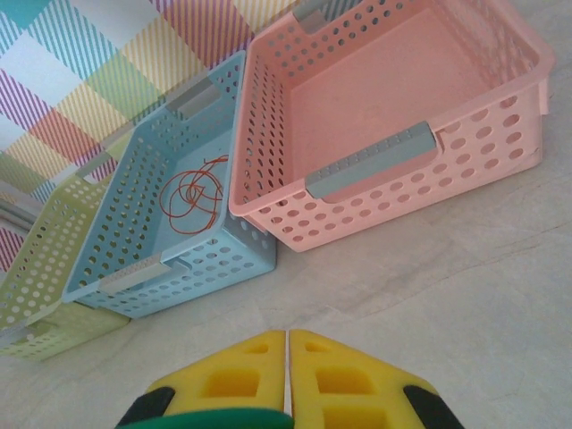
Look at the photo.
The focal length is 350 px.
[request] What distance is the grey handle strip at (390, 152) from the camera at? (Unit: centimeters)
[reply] Around 20.1 cm
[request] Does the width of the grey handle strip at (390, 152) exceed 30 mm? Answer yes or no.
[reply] No
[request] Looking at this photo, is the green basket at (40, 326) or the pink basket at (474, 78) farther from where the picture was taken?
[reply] The green basket
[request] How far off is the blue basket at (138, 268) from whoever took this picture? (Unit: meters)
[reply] Around 0.284 m
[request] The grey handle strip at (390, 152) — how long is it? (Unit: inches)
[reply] Around 3.1 in
